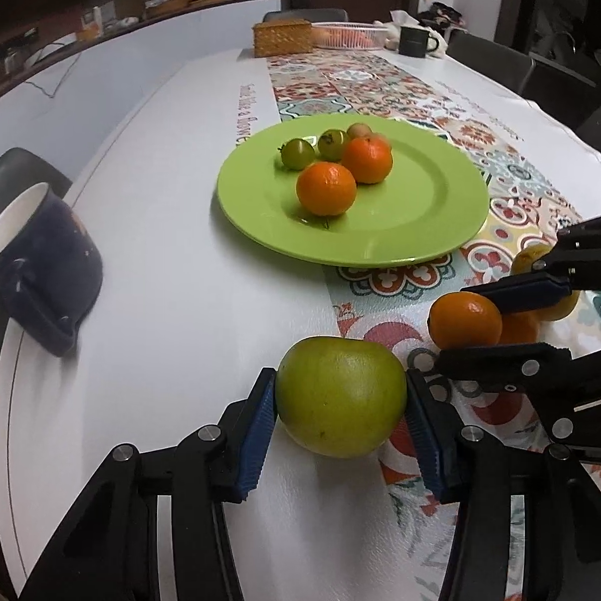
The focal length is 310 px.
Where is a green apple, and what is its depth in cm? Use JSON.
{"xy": [342, 395], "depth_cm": 9.3}
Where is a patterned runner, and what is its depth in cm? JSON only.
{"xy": [368, 83], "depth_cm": 43.3}
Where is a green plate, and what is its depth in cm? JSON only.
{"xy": [423, 217], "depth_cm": 21.1}
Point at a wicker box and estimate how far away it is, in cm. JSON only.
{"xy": [283, 38], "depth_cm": 57.0}
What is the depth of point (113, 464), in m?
0.06
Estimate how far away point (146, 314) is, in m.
0.17
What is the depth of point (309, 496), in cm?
11.7
